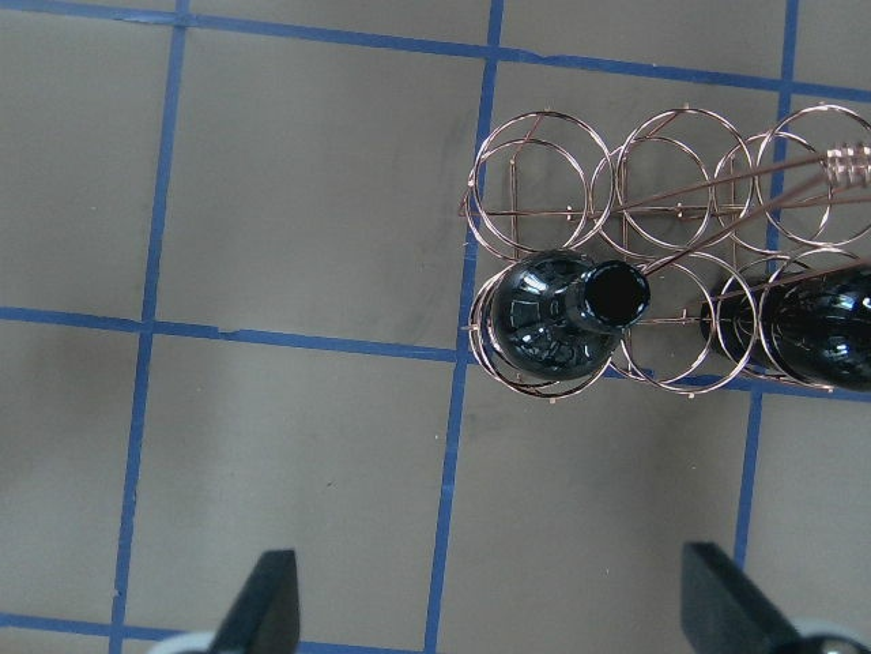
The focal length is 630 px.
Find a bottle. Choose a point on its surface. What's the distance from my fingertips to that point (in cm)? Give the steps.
Where the fingertips would meet: at (486, 559), depth ~ 16.0 cm
Bottle: at (579, 300), depth ~ 24.3 cm
Ahead = object depth - fingertip depth = 24.3 - 16.0 = 8.3 cm
Right of the fingertips ~ 4.1 cm
Down from the fingertips ~ -6.9 cm
Straight-line distance = sqrt(ahead**2 + right**2 + down**2) = sqrt(8.3**2 + 4.1**2 + (-6.9)**2) = 11.5 cm
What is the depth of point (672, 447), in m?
0.495
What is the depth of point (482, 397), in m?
0.491
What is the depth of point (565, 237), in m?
0.492
